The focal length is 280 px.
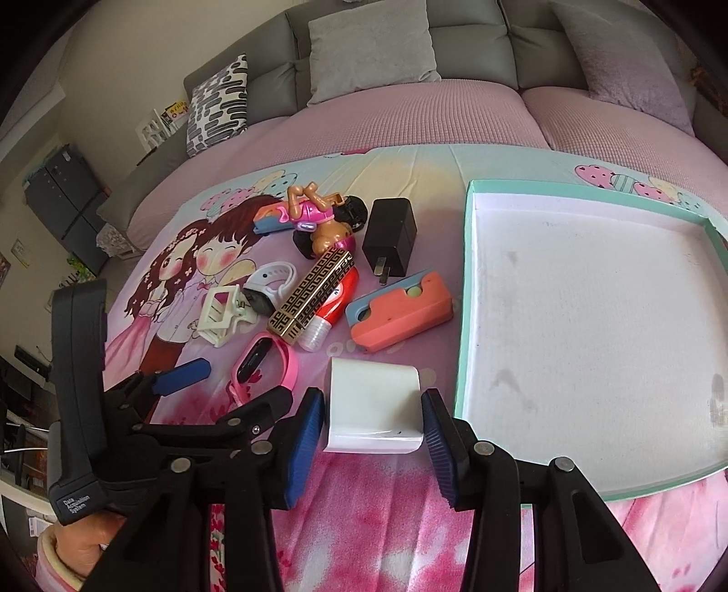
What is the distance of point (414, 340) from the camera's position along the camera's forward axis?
184 millimetres

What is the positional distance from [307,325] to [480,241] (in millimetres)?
149

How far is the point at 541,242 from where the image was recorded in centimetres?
18.6

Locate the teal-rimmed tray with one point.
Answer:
(468, 328)

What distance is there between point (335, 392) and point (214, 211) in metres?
0.425

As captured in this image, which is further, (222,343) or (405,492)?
(222,343)

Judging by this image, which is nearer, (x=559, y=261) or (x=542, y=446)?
(x=542, y=446)

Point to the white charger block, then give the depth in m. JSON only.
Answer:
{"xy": [373, 405], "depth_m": 0.109}

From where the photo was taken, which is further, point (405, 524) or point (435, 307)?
point (435, 307)

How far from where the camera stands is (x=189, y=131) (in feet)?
2.698

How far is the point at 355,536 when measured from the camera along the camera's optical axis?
12.3 cm

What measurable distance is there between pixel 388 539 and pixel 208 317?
22.1 centimetres

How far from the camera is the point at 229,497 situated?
0.054 meters

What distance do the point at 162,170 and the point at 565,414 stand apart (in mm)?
1665

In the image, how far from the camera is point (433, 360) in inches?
6.77

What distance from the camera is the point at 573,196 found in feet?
0.580

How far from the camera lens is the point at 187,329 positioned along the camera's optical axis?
0.263 metres

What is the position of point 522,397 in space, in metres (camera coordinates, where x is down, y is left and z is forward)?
(0.044, -0.088, 0.140)

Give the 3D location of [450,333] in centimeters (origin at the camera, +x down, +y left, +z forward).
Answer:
(0.8, -5.3, 17.8)
